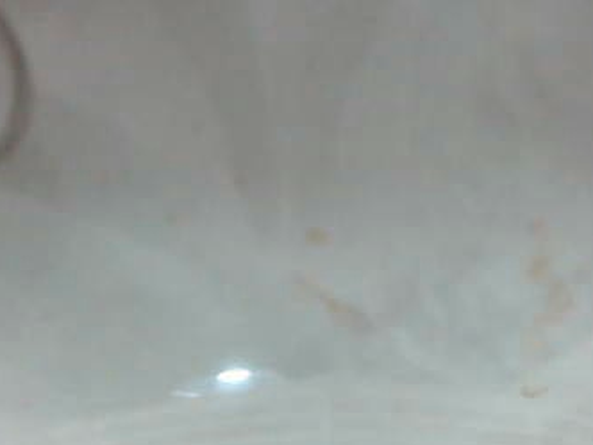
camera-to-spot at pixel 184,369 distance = 4.6 inches
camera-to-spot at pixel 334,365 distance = 4.6 inches
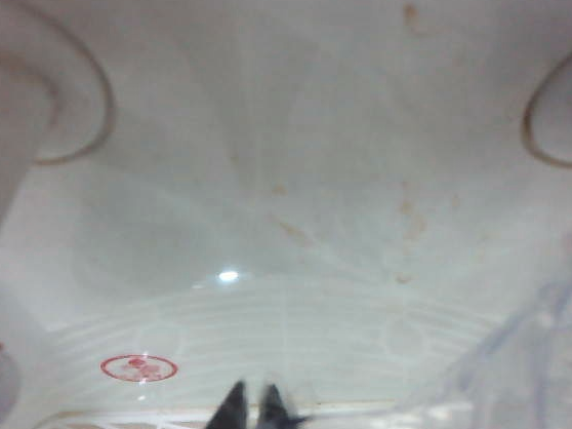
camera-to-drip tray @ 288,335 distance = 5.8 inches
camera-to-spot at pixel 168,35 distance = 2.7 inches
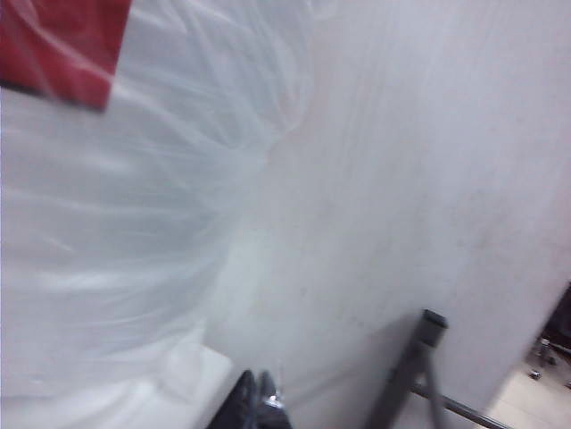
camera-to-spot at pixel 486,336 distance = 14.6 inches
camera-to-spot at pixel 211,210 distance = 8.7 inches
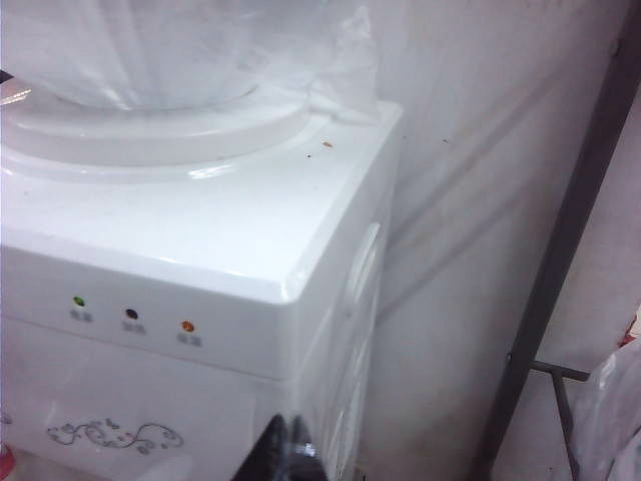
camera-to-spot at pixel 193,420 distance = 8.0 inches
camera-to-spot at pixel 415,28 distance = 15.0 inches
